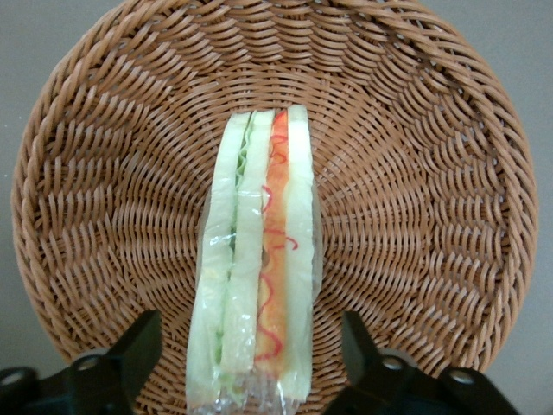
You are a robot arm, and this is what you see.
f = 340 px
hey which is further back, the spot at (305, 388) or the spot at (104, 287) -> The spot at (104, 287).
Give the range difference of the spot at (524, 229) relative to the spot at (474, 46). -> About -0.036 m.
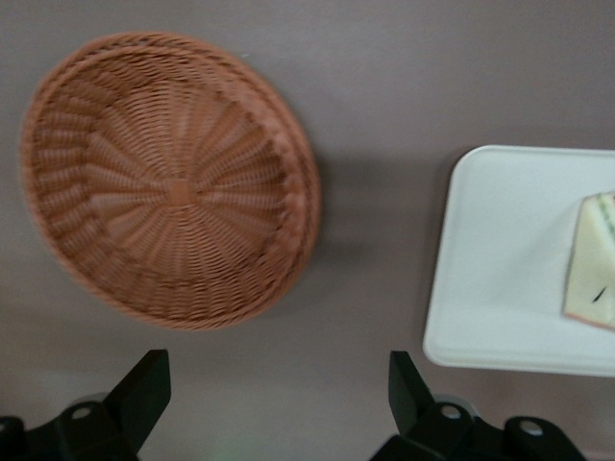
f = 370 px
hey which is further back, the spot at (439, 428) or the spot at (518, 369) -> The spot at (518, 369).
